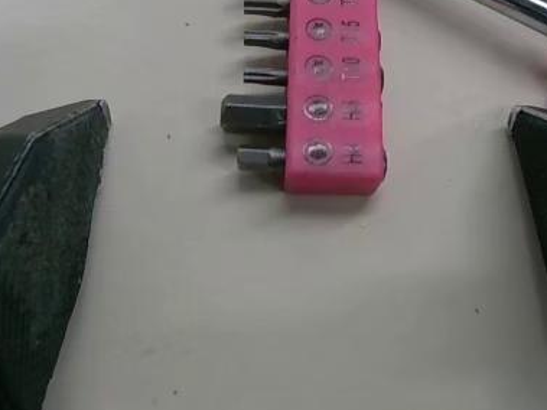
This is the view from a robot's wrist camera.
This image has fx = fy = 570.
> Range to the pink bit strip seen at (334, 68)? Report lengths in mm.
approx. 98 mm
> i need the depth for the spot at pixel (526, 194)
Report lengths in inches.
approx. 4.0 in
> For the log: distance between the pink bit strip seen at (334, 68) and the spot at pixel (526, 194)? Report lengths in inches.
approx. 1.6 in
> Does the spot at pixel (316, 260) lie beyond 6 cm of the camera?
yep
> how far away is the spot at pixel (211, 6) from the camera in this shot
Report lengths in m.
approx. 0.117 m
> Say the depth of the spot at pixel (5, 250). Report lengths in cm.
approx. 6.3 cm
